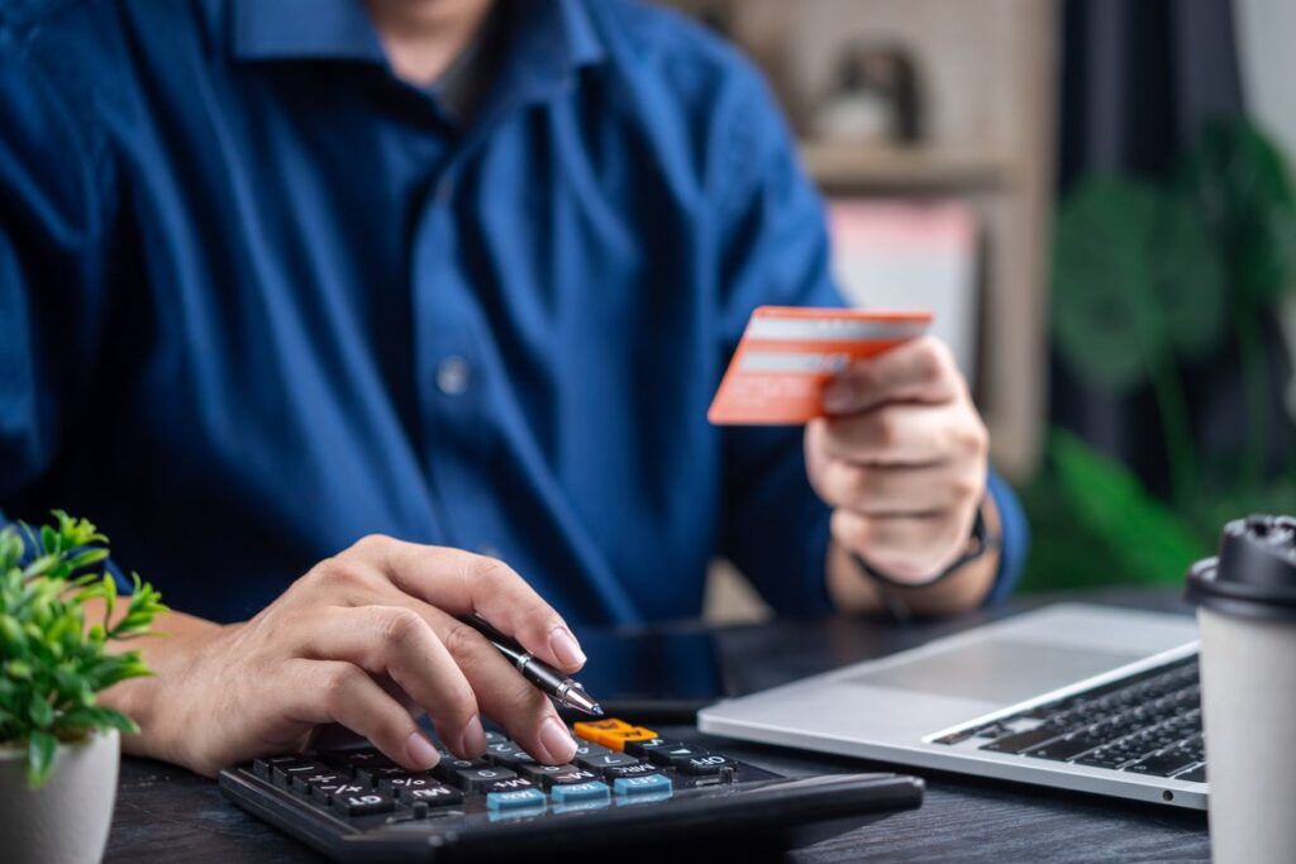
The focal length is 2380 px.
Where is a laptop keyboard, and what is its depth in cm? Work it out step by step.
Pixel: (1113, 725)
Opposite edges: (933, 741), (1200, 717)
Size in pixels = sqrt((1200 - 933)^2 + (741 - 717)^2) = 268 px
Real size ≈ 10.1 cm
Depth = focal length * real size / size in pixels = 2380 * 10.1 / 268 = 89.7 cm
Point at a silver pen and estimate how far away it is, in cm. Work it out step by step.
Pixel: (537, 668)
Opposite edges: (461, 615), (601, 715)
Size in pixels = sqrt((601 - 461)^2 + (715 - 615)^2) = 172 px
Real size ≈ 5.9 cm
Depth = focal length * real size / size in pixels = 2380 * 5.9 / 172 = 81.6 cm
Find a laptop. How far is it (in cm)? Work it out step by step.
Pixel: (1014, 705)
Opposite edges: (699, 716), (1196, 701)
Size in pixels = sqrt((1196 - 699)^2 + (716 - 701)^2) = 497 px
Real size ≈ 19.7 cm
Depth = focal length * real size / size in pixels = 2380 * 19.7 / 497 = 94.3 cm
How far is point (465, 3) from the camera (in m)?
1.297
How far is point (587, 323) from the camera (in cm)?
133.5
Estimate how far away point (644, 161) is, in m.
1.366
